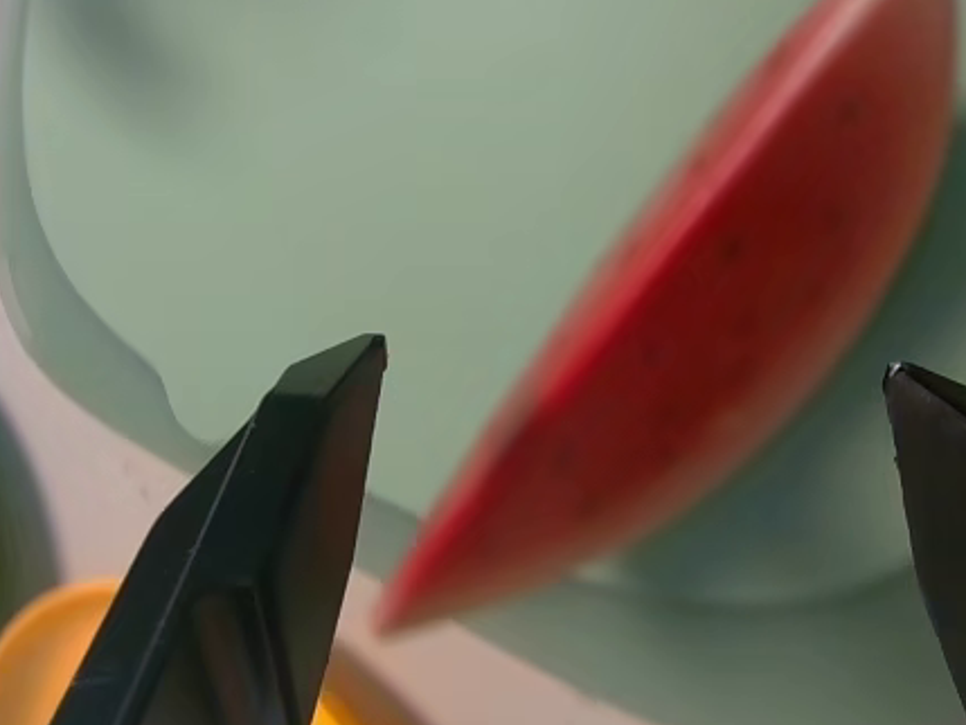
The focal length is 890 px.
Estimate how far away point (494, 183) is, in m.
0.217
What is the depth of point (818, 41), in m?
0.116
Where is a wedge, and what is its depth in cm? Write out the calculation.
Position in the image: (741, 275)
Edges: (494, 600), (953, 10)
Span in the image = sqrt((953 - 494)**2 + (600 - 10)**2) = 748 px
Physical span ~ 11.9 cm
Depth = focal length * physical span / span in the image = 890 * 11.9 / 748 = 14.2 cm
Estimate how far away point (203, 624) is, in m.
0.078
